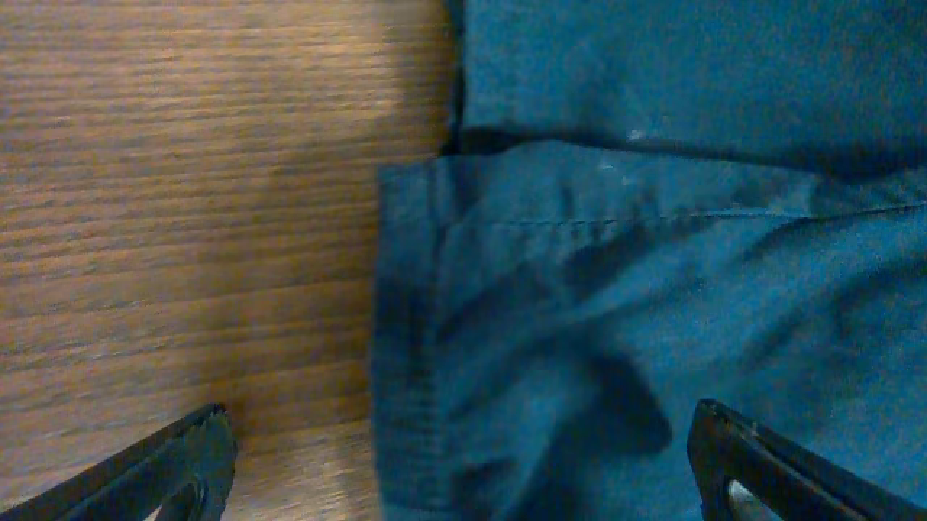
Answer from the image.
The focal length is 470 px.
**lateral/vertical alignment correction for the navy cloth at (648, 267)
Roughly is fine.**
2 inches to the right; 1 inch up

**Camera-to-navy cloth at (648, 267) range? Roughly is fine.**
about 5 inches

